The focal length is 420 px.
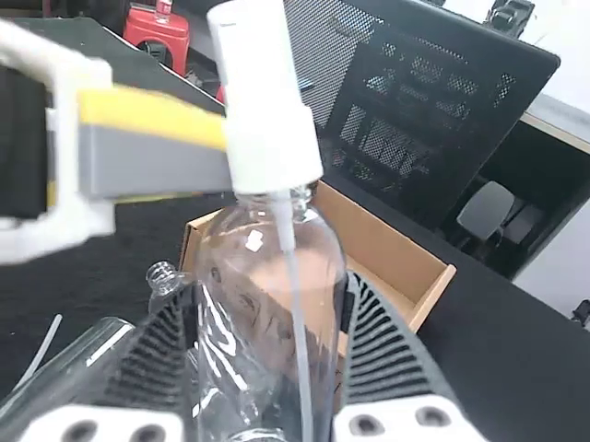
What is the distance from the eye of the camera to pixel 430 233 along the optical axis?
18.63 inches

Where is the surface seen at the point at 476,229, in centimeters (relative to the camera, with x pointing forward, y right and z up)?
(68.2, 30.4, -2.1)

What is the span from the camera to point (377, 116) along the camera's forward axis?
63.8 cm

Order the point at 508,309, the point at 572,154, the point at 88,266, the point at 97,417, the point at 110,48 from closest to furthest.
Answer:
the point at 97,417
the point at 88,266
the point at 508,309
the point at 110,48
the point at 572,154

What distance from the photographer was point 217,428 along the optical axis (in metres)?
0.12

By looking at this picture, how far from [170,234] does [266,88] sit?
0.911 feet

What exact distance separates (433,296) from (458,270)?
14.4 centimetres

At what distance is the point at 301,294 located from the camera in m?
0.11

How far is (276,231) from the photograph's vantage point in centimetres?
10.6

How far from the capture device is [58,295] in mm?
271

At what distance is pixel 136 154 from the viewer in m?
0.11

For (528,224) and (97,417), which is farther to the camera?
(528,224)

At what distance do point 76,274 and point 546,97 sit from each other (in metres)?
1.58

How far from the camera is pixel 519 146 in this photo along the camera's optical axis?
1.41m

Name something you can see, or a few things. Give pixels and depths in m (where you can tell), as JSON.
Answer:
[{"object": "box", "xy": [406, 263], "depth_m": 0.367}, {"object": "clear bottle", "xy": [267, 275]}]

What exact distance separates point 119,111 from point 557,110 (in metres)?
1.52

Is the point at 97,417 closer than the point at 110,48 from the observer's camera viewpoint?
Yes

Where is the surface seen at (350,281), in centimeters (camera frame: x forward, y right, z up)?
(12.2, 1.8, -1.9)
